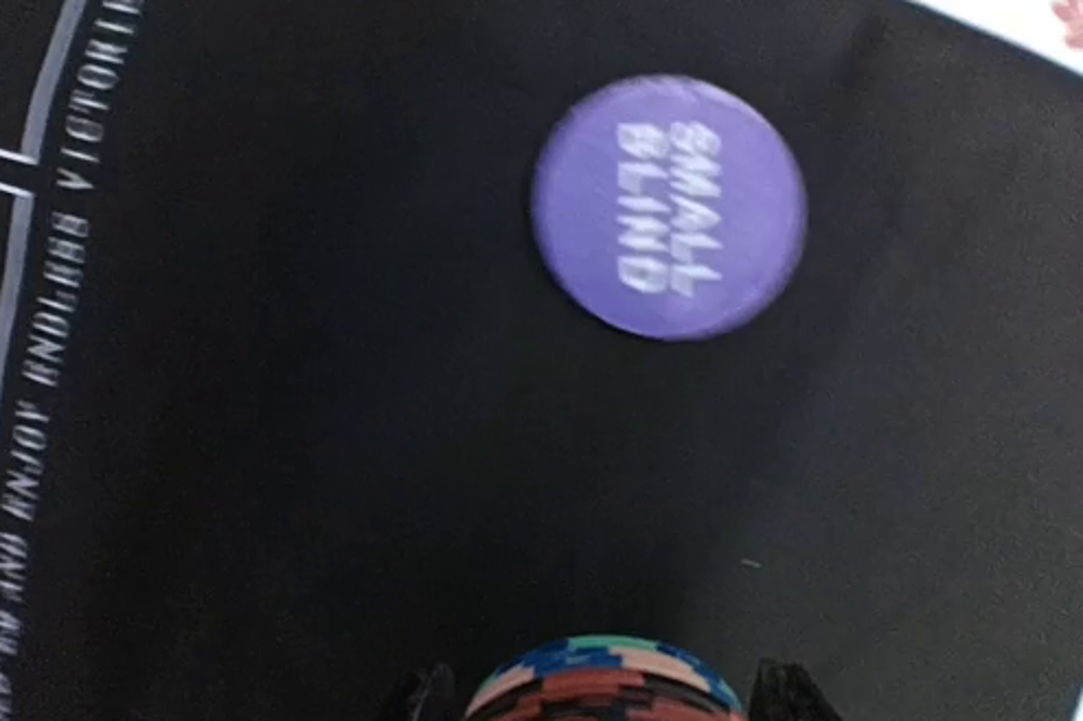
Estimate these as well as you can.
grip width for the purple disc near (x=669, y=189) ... 1.9 inches.
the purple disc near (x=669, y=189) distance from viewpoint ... 5.1 inches.
